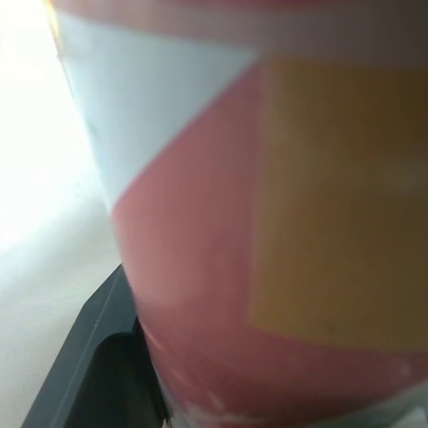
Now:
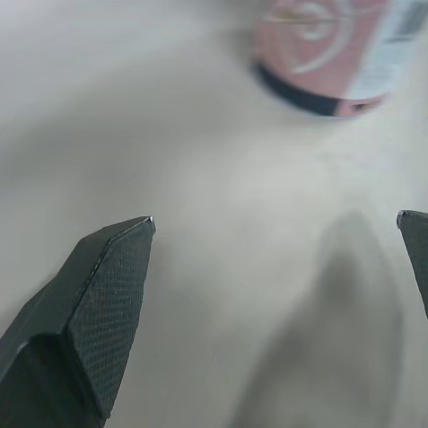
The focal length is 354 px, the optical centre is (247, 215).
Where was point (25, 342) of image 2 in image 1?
on the gripper
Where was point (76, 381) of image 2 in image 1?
on the gripper
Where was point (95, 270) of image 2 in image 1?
on the gripper
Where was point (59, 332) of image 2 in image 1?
on the gripper
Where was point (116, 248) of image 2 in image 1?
on the gripper
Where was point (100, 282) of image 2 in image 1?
on the gripper
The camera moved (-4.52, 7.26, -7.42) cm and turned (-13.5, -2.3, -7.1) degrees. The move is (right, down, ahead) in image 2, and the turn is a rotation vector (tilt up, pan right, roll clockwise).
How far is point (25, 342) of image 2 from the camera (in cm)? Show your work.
In image 1: it moves with the camera, so can't triangulate
Depth ≈ 5.4 cm
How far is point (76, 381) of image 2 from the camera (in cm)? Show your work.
In image 1: it moves with the camera, so can't triangulate
Depth ≈ 6.0 cm
